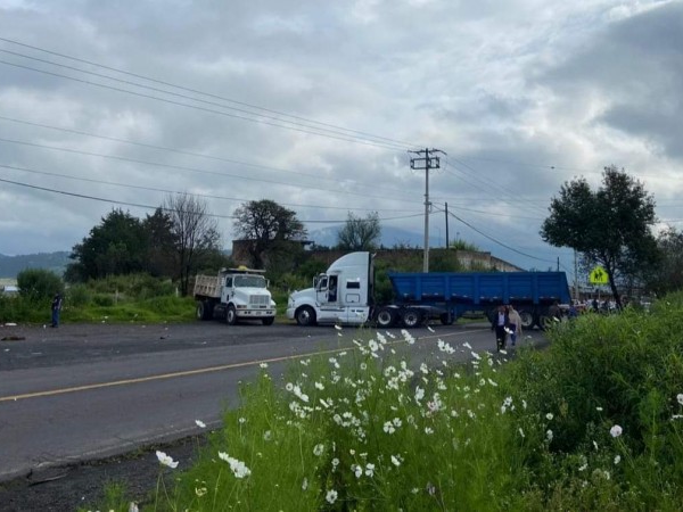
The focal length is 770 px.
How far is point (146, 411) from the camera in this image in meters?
10.5

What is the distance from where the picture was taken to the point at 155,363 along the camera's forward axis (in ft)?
56.3

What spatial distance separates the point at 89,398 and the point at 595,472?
29.4ft

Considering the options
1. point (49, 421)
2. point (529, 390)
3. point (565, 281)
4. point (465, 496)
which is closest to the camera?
point (465, 496)

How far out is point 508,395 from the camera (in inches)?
227

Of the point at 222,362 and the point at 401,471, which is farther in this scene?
the point at 222,362

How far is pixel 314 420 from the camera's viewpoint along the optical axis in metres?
4.94

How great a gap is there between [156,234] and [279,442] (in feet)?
184

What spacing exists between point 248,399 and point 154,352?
16.1 m

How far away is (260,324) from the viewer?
3798 centimetres

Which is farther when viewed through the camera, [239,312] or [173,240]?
[173,240]

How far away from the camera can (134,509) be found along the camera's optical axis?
3188mm

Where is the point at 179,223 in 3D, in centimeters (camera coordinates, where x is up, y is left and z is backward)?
(230, 1150, -5439)

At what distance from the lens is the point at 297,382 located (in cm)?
551

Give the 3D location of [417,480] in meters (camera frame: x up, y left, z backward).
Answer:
(-1.21, -0.41, -4.15)

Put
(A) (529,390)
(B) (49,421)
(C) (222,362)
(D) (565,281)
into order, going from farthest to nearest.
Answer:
(D) (565,281) > (C) (222,362) > (B) (49,421) > (A) (529,390)

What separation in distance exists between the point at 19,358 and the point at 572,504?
1642cm

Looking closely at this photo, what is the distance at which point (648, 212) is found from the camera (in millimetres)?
22181

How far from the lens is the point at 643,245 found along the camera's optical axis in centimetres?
2135

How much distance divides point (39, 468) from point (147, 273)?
4555cm

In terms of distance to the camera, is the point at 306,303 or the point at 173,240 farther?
the point at 173,240

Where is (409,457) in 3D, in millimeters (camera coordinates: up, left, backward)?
(-1142, -383, -4342)

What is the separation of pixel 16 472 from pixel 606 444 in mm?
5161
